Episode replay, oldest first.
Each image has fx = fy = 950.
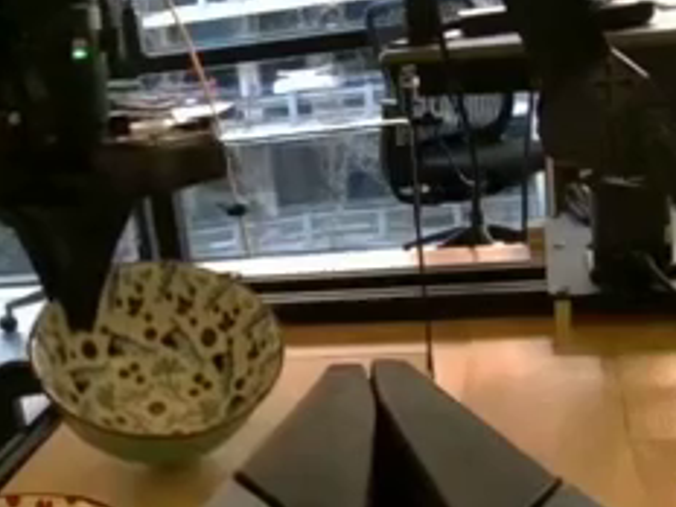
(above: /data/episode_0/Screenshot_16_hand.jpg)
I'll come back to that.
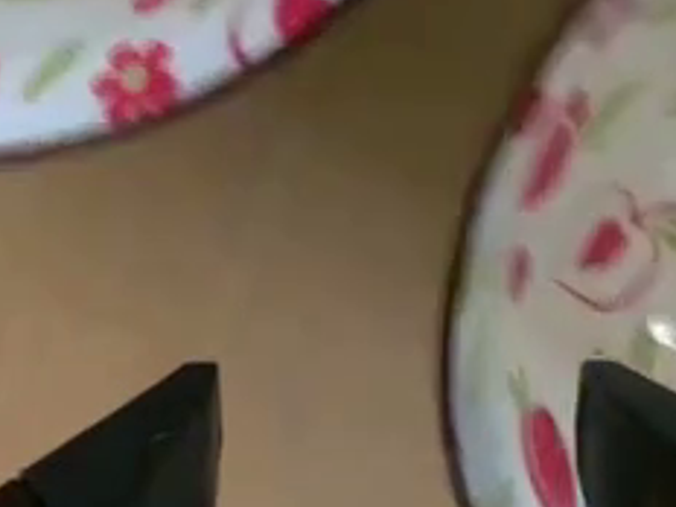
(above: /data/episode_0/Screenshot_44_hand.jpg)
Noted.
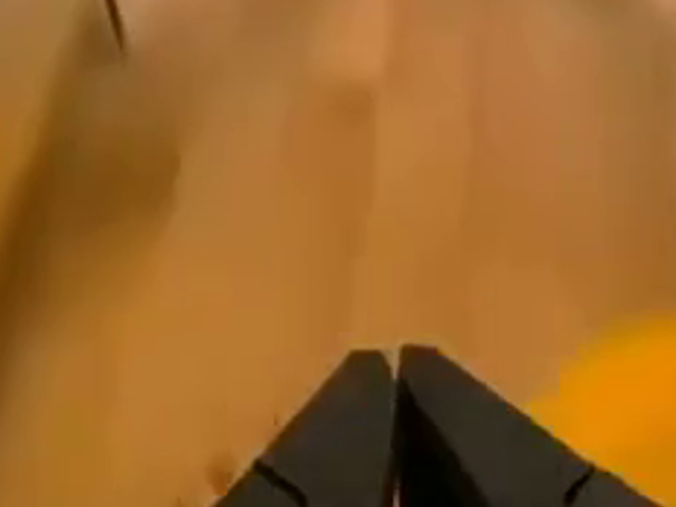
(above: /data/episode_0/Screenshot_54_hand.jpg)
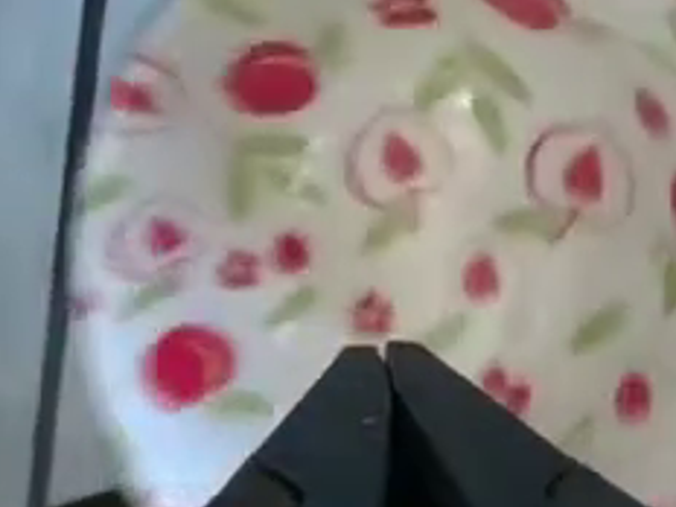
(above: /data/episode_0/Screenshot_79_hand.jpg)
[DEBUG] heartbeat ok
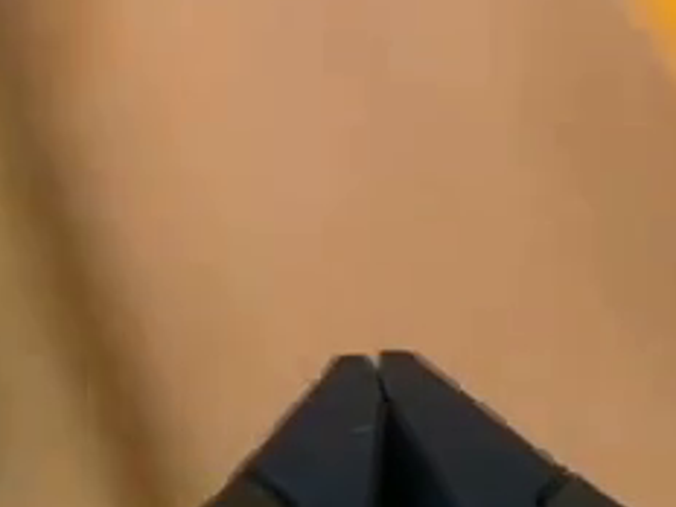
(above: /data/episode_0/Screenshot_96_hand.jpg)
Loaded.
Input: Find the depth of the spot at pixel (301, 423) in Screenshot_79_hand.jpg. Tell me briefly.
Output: Around 0.084 meters.
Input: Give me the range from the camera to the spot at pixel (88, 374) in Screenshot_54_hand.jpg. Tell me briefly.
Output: Close to 0.383 meters.
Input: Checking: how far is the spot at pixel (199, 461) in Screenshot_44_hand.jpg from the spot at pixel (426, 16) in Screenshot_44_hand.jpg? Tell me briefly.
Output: The distance is about 0.066 meters.
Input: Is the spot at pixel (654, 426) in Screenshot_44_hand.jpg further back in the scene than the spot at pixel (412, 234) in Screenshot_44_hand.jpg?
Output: no
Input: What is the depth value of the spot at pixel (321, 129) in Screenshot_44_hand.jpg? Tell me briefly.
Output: About 0.126 meters.
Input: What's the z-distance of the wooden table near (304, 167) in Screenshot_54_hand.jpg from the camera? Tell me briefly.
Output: 0.460 meters.
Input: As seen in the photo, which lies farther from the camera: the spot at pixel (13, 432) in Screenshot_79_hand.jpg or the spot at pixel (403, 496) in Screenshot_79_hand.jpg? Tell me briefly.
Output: The spot at pixel (13, 432) in Screenshot_79_hand.jpg is the farther one.
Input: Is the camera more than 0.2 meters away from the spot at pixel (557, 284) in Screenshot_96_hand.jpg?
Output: yes
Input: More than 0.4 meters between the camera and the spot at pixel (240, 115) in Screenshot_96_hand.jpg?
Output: no
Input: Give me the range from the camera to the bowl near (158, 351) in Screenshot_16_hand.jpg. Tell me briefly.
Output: Estimated at 0.562 meters.
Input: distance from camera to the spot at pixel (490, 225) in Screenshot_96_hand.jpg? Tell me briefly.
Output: I'd estimate 0.301 meters.
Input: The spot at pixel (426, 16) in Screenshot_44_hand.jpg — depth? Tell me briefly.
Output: About 0.124 meters from the camera.
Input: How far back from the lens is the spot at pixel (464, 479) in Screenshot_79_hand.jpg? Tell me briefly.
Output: Estimated at 0.073 meters.
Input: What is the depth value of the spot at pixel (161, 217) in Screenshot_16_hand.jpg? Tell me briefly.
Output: 2.433 meters, roughly.
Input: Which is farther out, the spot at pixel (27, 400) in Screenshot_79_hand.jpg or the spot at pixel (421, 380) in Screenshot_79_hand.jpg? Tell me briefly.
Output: The more distant is the spot at pixel (27, 400) in Screenshot_79_hand.jpg.
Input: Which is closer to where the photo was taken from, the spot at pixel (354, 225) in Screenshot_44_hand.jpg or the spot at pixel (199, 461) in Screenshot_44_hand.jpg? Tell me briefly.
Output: The spot at pixel (199, 461) in Screenshot_44_hand.jpg.
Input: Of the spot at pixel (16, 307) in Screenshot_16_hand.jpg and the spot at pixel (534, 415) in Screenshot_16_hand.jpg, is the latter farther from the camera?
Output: no
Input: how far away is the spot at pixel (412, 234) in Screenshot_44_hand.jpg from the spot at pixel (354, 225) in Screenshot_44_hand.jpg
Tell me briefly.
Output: It's about 0.009 meters.
